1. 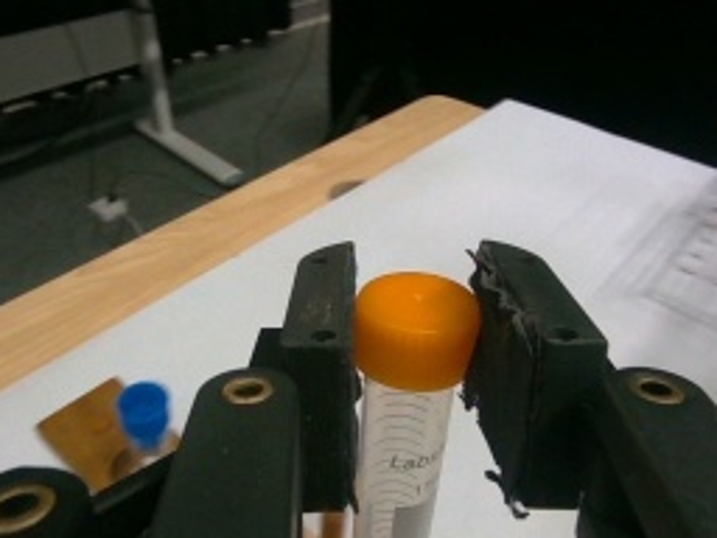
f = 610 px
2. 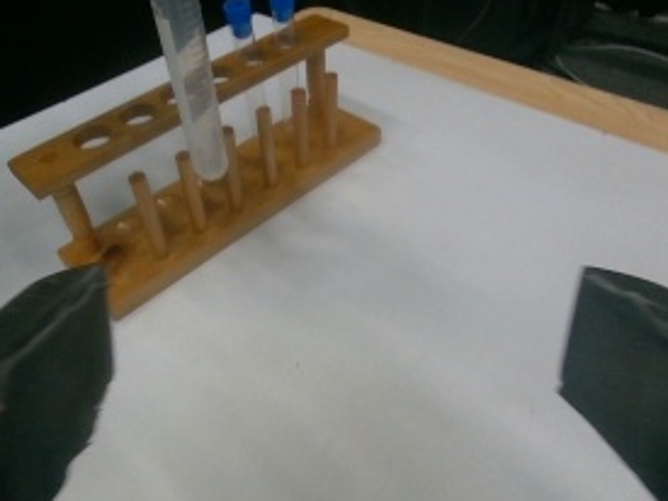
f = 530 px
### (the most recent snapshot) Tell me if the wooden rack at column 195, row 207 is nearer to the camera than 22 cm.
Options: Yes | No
No

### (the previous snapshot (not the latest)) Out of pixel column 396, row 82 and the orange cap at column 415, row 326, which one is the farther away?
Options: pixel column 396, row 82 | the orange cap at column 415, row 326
pixel column 396, row 82

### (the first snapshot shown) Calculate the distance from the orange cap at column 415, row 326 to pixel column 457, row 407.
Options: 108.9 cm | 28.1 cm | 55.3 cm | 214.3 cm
28.1 cm

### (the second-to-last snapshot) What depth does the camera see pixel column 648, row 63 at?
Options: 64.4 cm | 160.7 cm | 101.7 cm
101.7 cm

